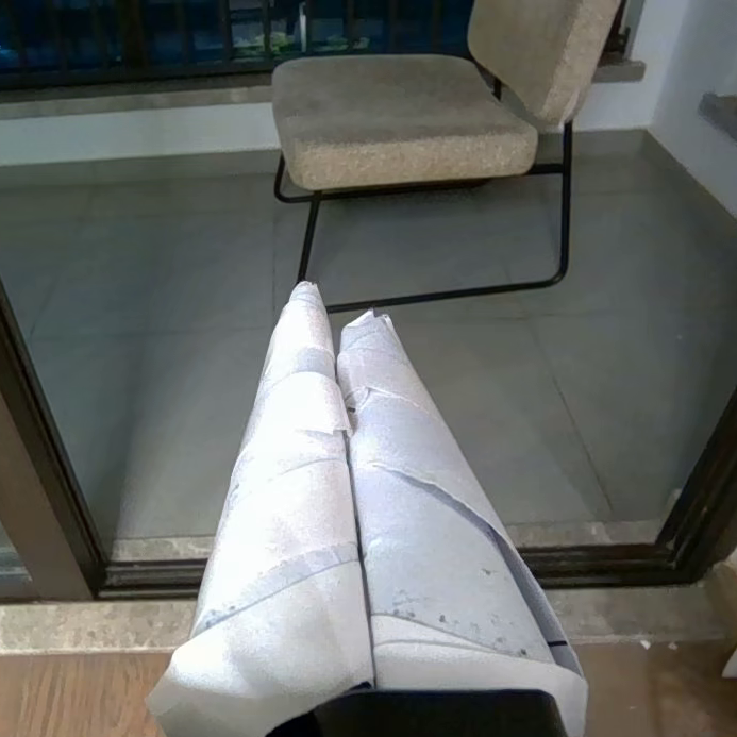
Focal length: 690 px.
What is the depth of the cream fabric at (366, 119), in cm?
155.5
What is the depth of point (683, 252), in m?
1.774
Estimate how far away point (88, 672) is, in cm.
102.9
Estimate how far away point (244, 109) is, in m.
2.172
